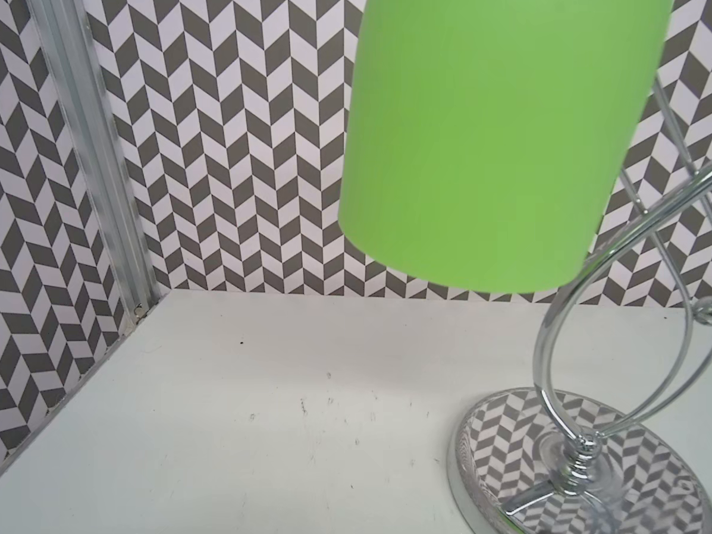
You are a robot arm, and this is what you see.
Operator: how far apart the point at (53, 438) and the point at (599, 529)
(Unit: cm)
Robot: Estimated: 36.1 cm.
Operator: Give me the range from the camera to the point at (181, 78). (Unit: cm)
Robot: Somewhere near 40.4 cm.
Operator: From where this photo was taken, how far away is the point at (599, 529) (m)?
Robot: It's about 0.220 m away.
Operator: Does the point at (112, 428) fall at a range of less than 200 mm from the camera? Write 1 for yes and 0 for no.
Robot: 0
